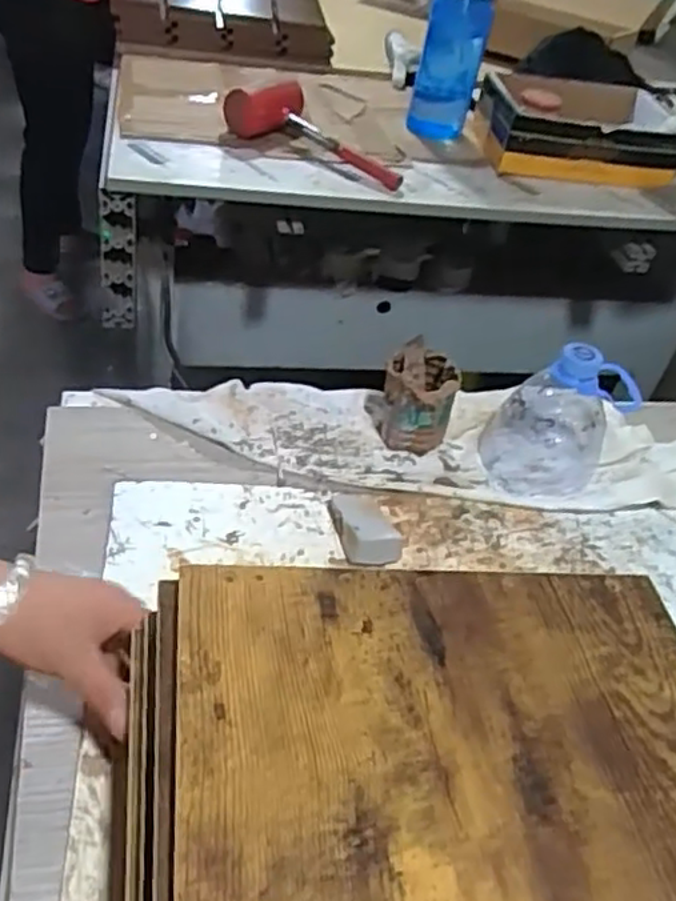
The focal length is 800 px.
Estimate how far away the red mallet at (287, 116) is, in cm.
124.6
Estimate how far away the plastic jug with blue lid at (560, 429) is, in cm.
70.3
